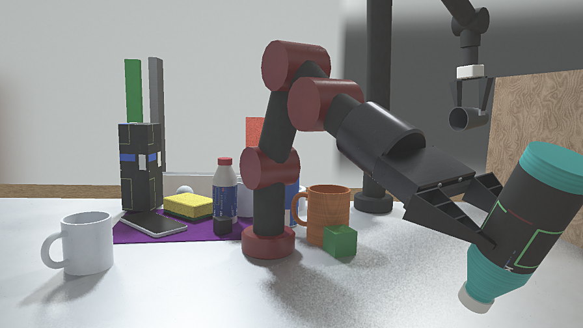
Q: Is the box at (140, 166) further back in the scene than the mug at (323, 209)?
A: yes
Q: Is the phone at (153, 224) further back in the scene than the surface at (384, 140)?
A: yes
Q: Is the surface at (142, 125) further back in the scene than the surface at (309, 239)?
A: yes
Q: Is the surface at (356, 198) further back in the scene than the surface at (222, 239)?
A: yes
